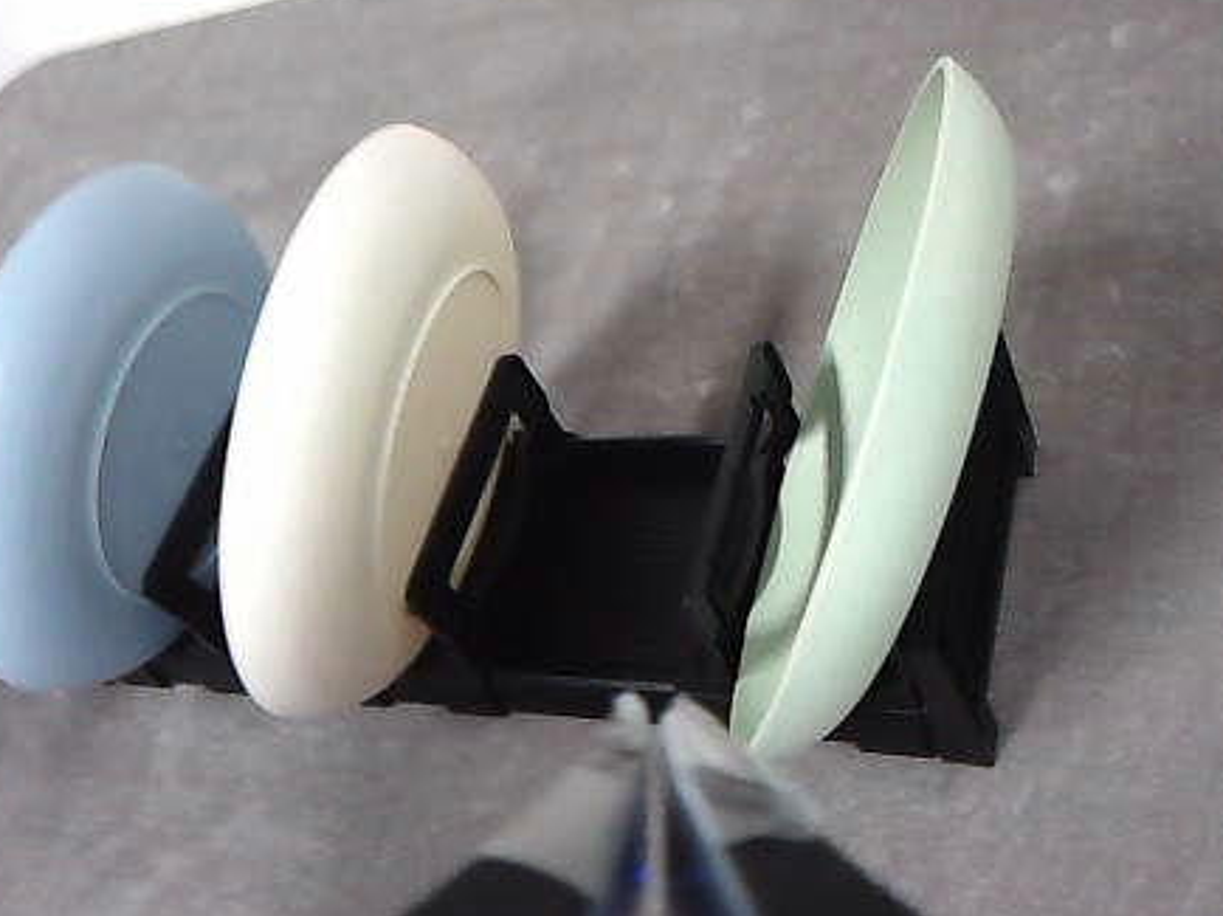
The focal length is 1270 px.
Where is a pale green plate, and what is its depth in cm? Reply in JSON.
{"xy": [920, 314], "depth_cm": 27.0}
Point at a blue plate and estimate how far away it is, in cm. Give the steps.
Position in the image: (91, 384)
Edges: (18, 686), (148, 166)
Apparent size = sqrt((148 - 18)^2 + (686 - 166)^2) = 536 px
True size ≈ 18.6 cm
Distance from the camera = focal length * true size / apparent size = 1270 * 18.6 / 536 = 44.1 cm
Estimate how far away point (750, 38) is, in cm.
63.7
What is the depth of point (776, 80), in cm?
61.1
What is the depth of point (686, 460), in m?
0.482
